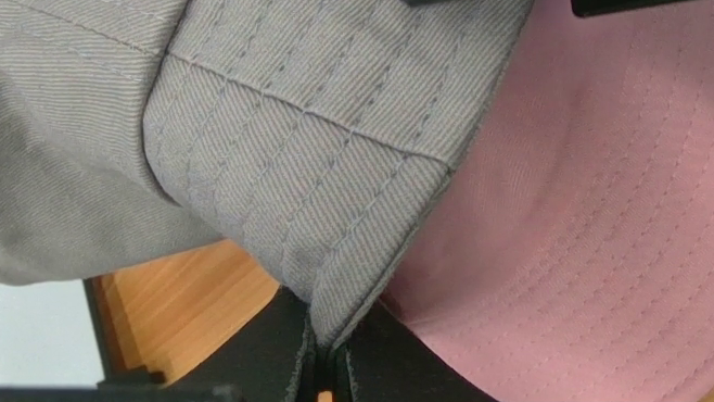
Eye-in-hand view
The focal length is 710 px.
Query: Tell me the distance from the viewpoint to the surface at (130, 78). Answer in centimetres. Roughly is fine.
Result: 11 cm.
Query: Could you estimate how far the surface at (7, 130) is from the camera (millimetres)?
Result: 133 mm.
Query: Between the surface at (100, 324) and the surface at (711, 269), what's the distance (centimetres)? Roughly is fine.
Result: 38 cm.
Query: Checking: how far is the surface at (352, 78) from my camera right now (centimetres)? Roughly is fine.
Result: 10 cm.
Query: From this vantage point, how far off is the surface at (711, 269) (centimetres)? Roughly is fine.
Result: 18 cm.
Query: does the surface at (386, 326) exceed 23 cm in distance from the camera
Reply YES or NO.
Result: NO.
